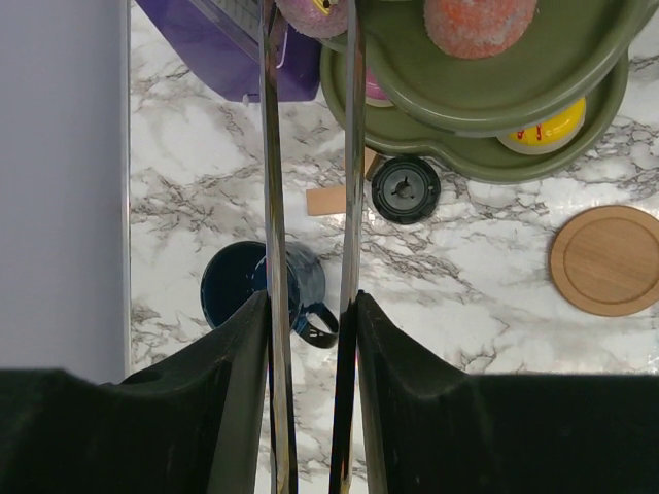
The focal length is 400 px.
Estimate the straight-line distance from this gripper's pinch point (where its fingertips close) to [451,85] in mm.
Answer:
150

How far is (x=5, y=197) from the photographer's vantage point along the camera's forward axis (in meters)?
0.367

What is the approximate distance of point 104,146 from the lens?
1.536 feet

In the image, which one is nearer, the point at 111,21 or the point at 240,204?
the point at 240,204

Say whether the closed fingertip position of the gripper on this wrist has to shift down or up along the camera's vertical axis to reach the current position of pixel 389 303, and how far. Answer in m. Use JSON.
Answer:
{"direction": "down", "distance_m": 0.029}

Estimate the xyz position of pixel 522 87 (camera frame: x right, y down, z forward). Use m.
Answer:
(0.099, -0.085, 0.207)

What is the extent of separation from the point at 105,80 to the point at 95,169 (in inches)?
4.13

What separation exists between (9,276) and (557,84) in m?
0.461

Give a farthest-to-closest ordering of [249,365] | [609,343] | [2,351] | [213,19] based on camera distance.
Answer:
[2,351] → [609,343] → [213,19] → [249,365]

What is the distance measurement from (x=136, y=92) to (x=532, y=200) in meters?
0.425

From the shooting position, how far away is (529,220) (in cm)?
34.2

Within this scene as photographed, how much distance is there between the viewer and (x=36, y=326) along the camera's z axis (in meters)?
0.398

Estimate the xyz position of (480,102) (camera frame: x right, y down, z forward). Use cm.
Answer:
(7.9, -8.0, 21.4)

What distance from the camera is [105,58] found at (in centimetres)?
46.3

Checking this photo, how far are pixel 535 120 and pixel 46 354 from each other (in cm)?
48.0

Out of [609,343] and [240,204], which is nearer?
[609,343]

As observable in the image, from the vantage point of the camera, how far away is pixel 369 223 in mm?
380

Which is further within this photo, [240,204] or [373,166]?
[240,204]

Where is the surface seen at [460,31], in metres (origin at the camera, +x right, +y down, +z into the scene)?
(0.065, -0.112, 0.203)

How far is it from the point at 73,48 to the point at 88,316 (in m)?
0.292

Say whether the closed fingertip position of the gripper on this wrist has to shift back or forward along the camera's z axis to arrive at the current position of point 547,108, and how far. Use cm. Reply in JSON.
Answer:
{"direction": "forward", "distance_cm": 5.2}

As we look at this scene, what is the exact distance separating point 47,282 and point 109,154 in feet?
0.534

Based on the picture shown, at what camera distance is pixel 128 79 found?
453 mm

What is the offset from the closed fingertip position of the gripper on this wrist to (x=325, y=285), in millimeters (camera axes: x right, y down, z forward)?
(0, 14, 245)

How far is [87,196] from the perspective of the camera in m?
0.449

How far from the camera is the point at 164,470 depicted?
0.193 ft

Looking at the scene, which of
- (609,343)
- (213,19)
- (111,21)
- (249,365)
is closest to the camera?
(249,365)
